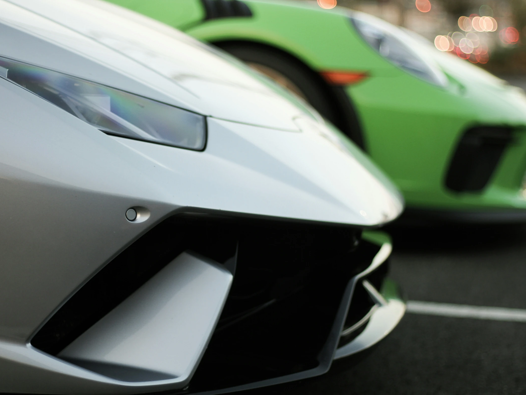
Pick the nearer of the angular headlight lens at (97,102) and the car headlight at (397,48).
angular headlight lens

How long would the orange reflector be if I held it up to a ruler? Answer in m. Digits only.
0.13

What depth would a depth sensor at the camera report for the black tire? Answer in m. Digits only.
2.75

